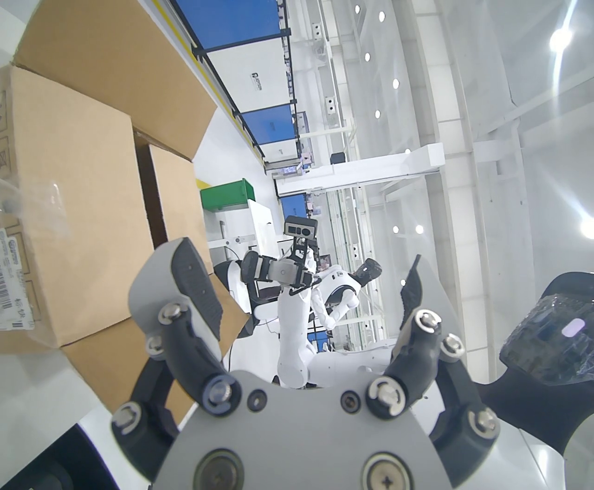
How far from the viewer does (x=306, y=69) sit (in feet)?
19.020

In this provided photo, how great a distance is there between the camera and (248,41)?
2356mm

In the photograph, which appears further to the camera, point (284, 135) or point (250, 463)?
point (284, 135)

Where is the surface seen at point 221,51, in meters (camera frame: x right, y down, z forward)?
(-0.956, -2.247, 2.457)

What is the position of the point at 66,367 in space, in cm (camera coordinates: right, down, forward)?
(-33.9, 17.6, 28.9)

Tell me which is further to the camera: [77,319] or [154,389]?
[77,319]

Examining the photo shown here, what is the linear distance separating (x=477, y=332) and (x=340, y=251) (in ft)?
13.972

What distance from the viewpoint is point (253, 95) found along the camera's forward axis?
330.4 cm

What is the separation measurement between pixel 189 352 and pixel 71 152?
25.7cm

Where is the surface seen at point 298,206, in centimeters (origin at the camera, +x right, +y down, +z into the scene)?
(-13.5, -117.7, 683.4)

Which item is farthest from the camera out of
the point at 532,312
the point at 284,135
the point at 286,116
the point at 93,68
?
the point at 284,135

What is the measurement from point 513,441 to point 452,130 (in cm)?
596.2

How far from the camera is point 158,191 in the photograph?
0.324m

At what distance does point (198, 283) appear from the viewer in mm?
98

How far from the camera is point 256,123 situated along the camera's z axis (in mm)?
4024

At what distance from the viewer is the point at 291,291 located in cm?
44.9

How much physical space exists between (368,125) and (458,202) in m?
3.249

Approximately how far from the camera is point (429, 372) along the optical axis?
0.066 meters

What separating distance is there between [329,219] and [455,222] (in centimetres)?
359.4

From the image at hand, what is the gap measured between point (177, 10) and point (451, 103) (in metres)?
5.157

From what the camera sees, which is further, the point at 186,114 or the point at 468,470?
the point at 186,114

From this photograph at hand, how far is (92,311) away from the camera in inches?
7.74

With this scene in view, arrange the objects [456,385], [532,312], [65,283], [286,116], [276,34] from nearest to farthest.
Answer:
[456,385] → [65,283] → [532,312] → [276,34] → [286,116]
